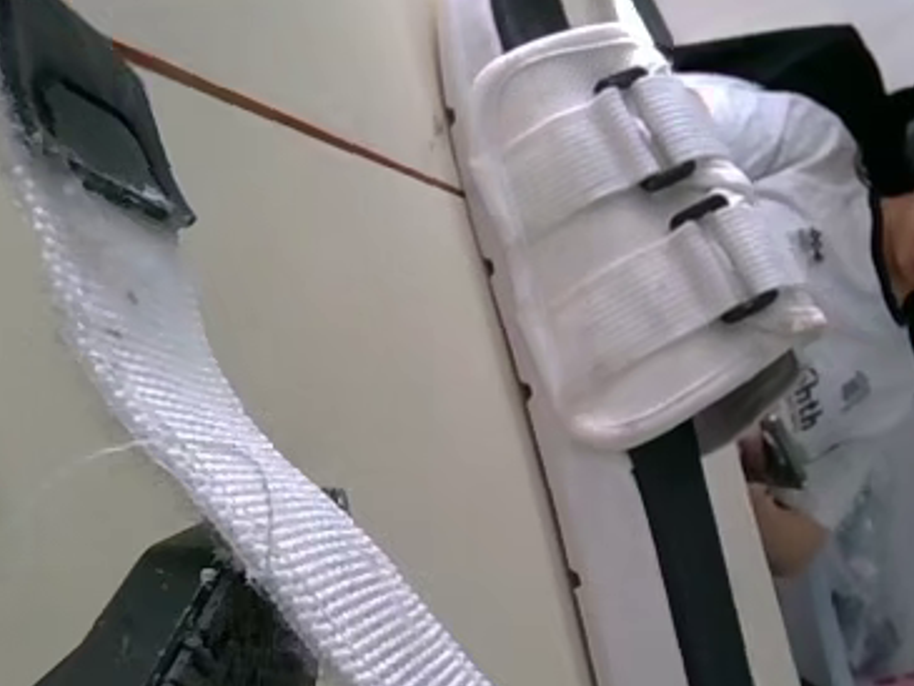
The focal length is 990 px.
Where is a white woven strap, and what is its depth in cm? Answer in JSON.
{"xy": [647, 128], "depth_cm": 27.2}
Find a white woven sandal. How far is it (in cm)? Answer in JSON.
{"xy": [652, 304], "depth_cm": 26.9}
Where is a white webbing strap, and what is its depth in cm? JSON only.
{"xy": [118, 279], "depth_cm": 8.1}
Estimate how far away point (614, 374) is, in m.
0.270
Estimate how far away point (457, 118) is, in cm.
27.5
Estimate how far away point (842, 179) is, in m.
1.129
